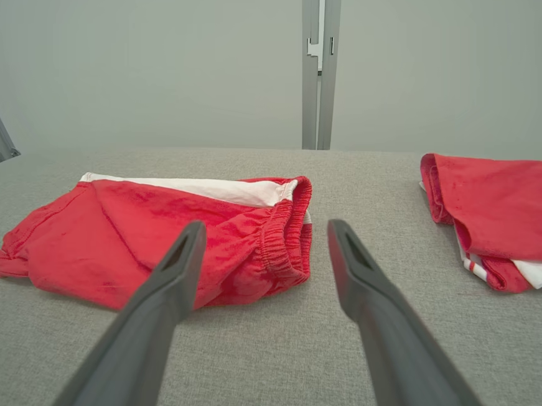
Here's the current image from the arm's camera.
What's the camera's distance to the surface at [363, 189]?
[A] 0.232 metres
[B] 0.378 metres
B

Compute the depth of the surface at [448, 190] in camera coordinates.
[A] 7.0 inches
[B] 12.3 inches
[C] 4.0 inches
B

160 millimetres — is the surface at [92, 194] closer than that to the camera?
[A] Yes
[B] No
B

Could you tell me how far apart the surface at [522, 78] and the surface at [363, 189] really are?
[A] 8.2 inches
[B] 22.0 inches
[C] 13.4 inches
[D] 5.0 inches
B

